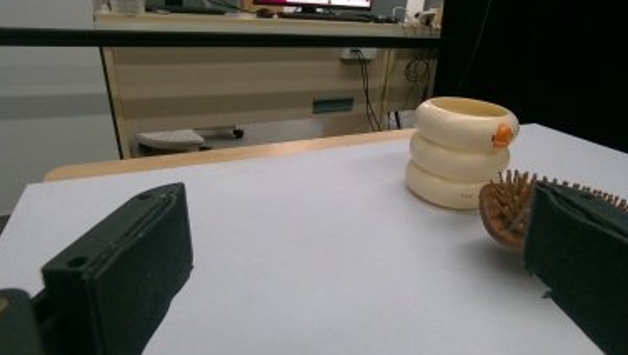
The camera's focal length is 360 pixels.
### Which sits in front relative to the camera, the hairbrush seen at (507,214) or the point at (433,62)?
The hairbrush seen at (507,214)

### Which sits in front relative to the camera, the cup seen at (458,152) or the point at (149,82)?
The cup seen at (458,152)

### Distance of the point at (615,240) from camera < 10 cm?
Yes

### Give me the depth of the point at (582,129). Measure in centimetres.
132.2 cm

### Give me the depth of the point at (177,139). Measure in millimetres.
1936 mm

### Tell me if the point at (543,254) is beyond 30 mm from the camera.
Yes

